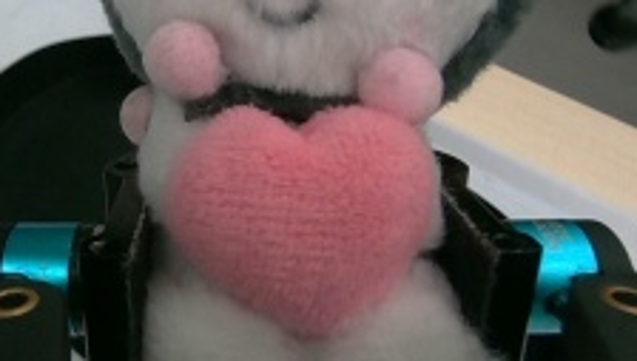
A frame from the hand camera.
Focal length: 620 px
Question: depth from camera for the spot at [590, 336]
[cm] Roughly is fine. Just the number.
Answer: 7

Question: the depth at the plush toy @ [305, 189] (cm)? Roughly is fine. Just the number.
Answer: 7

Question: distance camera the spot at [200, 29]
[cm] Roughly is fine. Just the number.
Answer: 8

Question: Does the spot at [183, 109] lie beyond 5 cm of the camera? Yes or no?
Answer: Yes.

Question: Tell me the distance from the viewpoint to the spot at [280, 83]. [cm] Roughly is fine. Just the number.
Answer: 8

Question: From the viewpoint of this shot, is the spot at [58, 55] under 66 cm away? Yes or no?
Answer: Yes.

